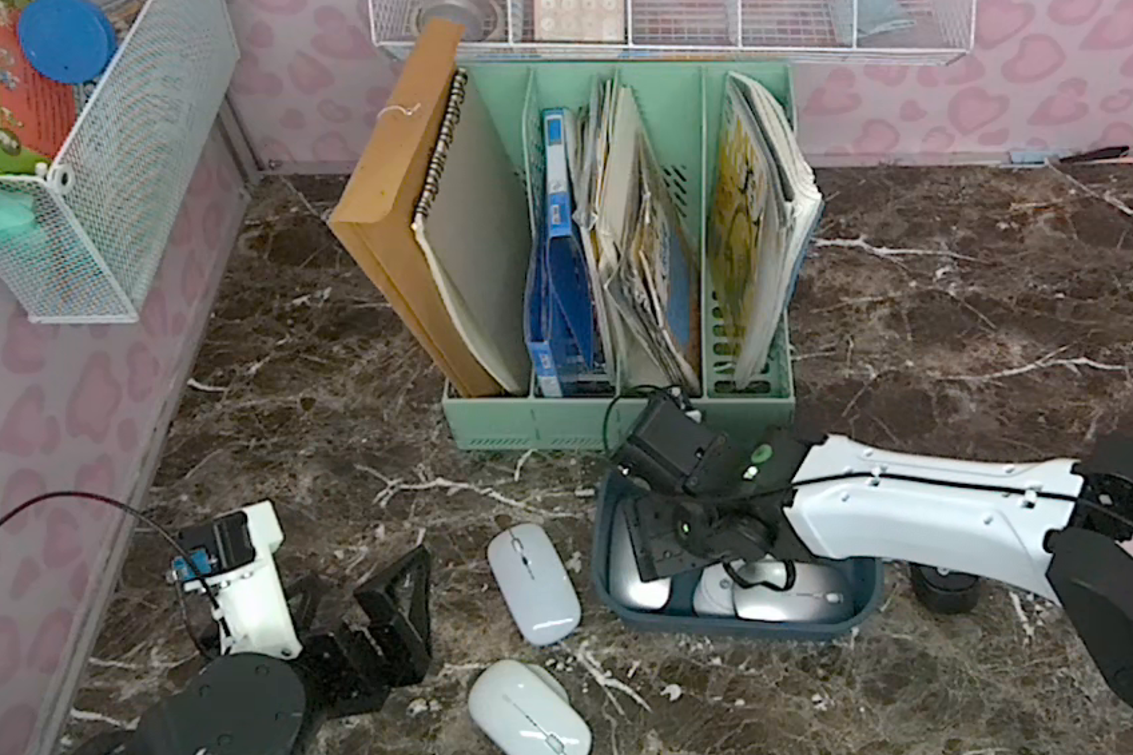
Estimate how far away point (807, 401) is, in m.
1.024
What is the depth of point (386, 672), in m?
0.607
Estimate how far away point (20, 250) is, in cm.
75.0
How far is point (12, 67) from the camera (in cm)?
74.8
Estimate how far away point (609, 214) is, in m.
0.861
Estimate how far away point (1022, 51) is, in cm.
115.5
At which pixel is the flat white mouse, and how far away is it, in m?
(524, 714), 0.797 m
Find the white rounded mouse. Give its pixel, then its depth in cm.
(543, 600), 87.7 cm
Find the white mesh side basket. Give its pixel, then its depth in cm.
(92, 253), 75.7 cm
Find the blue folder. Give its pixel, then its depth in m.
(561, 314), 0.952 m
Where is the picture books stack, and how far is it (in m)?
(625, 187), 0.898 m
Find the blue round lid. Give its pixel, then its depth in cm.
(71, 42), 76.0 cm
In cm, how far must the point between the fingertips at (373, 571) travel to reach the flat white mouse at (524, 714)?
20.4
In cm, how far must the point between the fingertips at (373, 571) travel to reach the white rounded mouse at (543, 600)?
22.7
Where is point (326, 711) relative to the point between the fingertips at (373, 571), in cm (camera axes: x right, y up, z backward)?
0.4, -4.8, 10.4
